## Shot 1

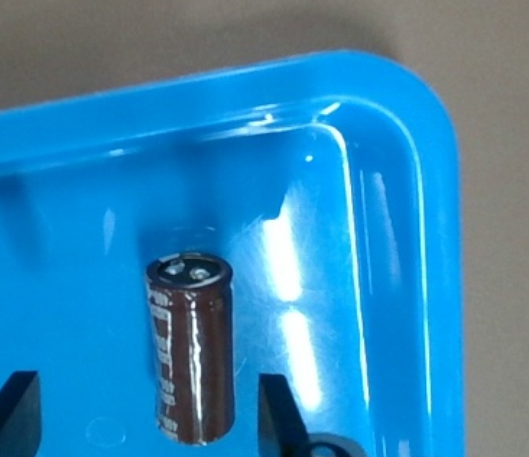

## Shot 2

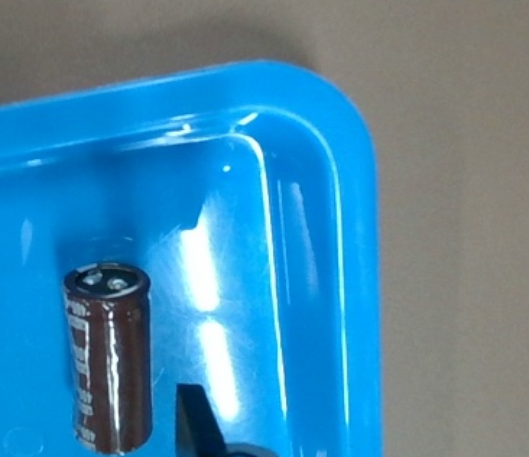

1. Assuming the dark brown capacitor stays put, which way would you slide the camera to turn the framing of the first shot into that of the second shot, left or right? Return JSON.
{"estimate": "right"}
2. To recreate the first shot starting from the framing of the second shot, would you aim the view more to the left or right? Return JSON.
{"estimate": "left"}
